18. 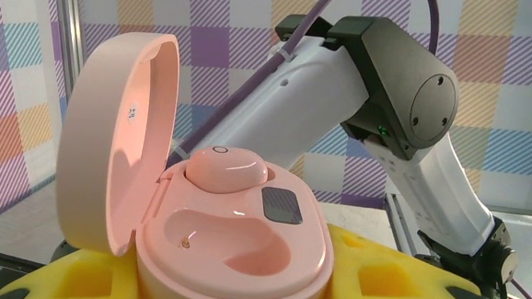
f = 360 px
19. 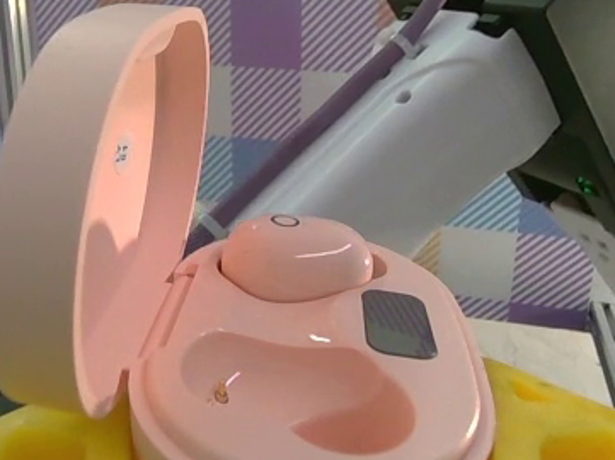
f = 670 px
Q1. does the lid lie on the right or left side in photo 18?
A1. left

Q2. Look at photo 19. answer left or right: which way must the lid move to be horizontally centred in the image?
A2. right

